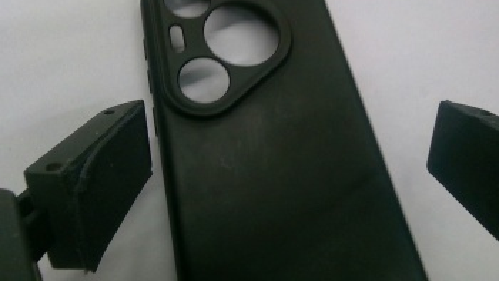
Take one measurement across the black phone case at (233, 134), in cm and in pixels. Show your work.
Actual size: about 7.6 cm
Edge pixels: (160, 145), (366, 115)
Size in the image = sqrt((366 - 160)^2 + (145 - 115)^2) = 208 px
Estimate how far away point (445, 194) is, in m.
0.122
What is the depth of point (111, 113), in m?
0.081
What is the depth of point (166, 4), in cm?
12.7
